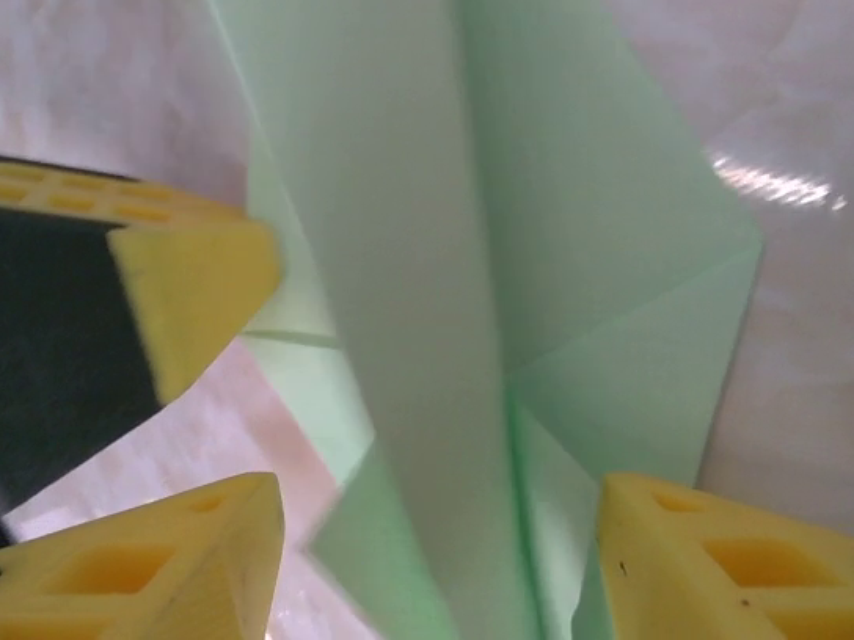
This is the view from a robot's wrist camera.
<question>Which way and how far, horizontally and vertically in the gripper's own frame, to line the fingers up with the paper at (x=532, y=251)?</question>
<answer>right by 0.017m / up by 0.026m</answer>
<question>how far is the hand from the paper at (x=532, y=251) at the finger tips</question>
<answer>0.047m</answer>
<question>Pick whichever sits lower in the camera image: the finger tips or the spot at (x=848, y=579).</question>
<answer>the spot at (x=848, y=579)</answer>
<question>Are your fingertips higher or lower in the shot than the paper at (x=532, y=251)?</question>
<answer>lower</answer>
